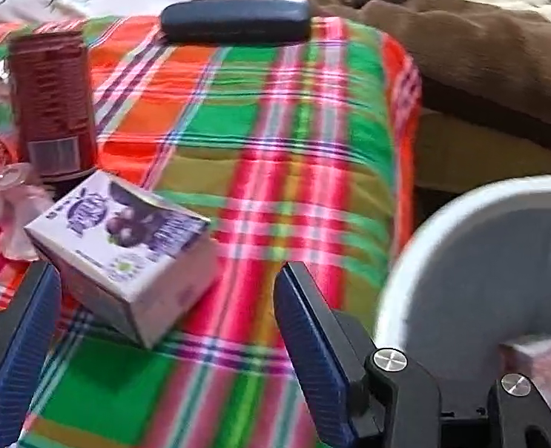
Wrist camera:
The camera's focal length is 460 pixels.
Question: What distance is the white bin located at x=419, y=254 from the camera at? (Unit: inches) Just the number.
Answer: 8.5

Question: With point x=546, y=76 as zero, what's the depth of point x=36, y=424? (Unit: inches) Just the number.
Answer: -14.3

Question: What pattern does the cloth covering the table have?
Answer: Multicoloured plaid stripes

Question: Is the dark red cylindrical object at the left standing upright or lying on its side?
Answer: Standing upright

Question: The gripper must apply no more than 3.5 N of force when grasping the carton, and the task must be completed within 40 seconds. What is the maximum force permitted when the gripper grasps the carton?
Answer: 3.5 N

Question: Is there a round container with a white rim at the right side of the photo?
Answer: Yes

